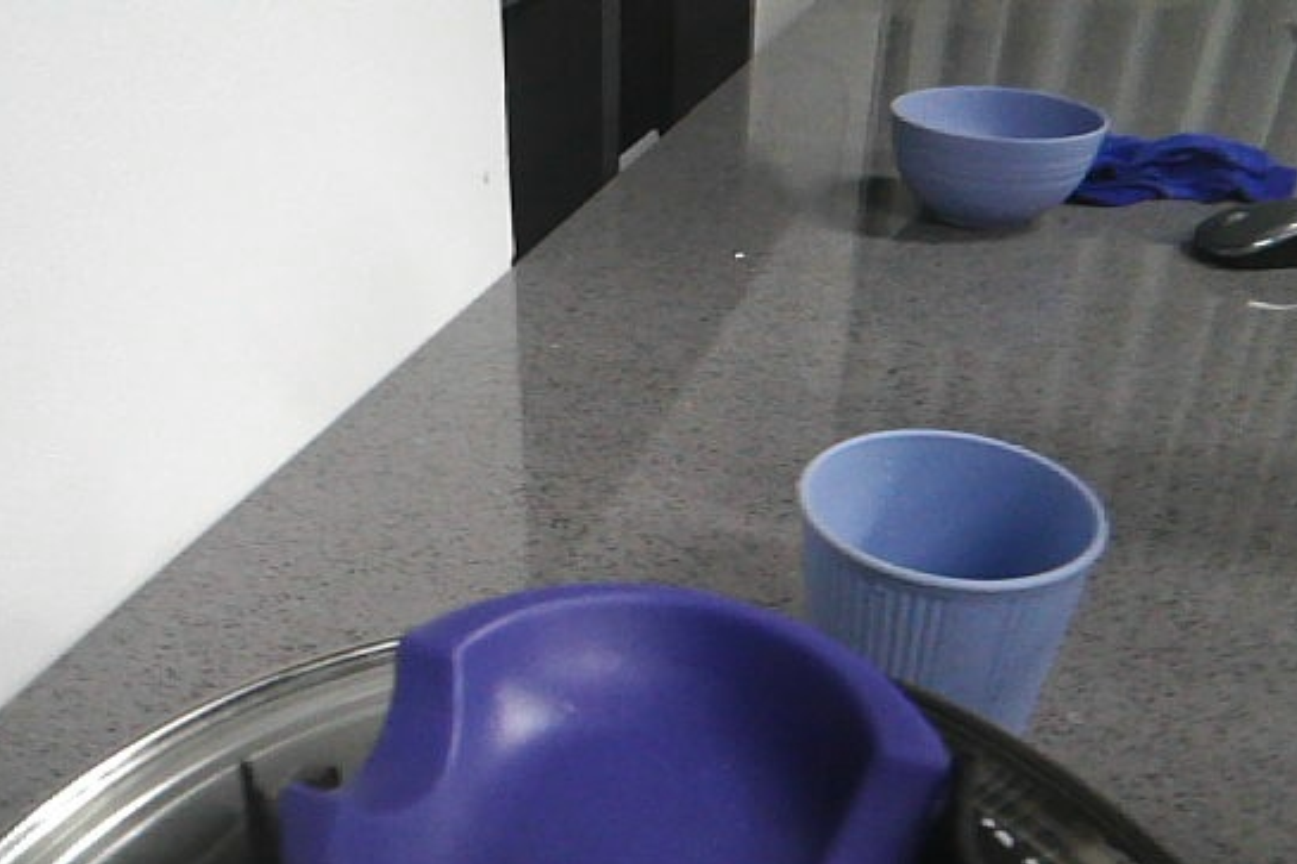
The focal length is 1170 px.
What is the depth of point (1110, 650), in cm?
43.7
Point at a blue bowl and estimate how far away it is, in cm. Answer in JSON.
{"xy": [988, 155], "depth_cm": 70.5}
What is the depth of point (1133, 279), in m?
0.70
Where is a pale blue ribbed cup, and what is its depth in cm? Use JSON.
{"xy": [950, 548], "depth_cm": 35.6}
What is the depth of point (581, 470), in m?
0.53
